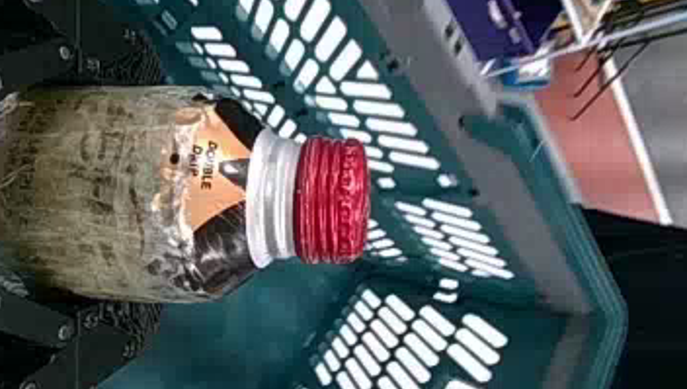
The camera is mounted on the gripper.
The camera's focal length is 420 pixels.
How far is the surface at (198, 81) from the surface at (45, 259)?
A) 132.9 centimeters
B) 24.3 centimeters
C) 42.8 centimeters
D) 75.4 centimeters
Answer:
B
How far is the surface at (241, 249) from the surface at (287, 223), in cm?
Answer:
1.6 centimeters.
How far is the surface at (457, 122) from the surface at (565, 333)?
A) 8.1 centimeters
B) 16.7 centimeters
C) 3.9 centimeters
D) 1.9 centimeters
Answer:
B
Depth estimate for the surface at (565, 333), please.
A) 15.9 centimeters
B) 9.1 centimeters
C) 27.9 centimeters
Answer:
C
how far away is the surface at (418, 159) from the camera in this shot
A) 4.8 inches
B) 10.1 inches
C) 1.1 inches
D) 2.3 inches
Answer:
B
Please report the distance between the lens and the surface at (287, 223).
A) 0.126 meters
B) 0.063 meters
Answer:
A
